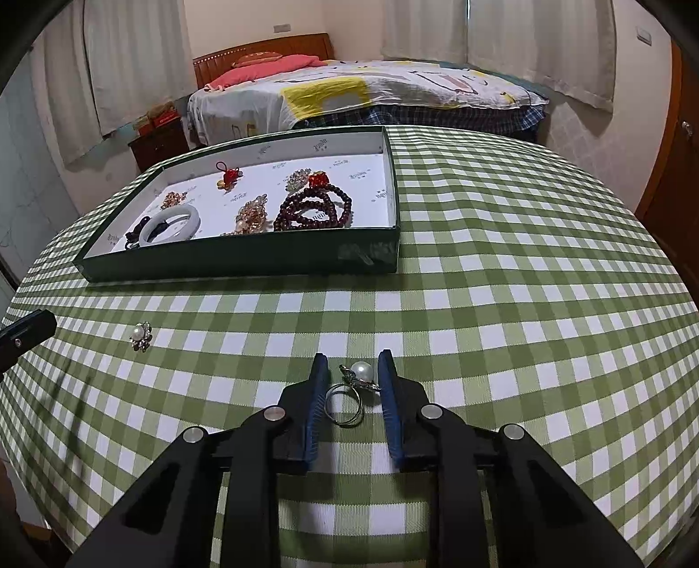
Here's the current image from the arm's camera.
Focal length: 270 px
What is the depth value of the spot at 540,203?
Approximately 8.8 inches.
Compare the spot at 148,134 with the spot at 302,396: which one is closer to the camera?
Should be the spot at 302,396.
How far is the spot at 433,395 from where the picture was taken?
Roughly 4.6 inches.
Where along the depth axis is the spot at 332,145, counting from the camera?
11.8 inches, roughly.
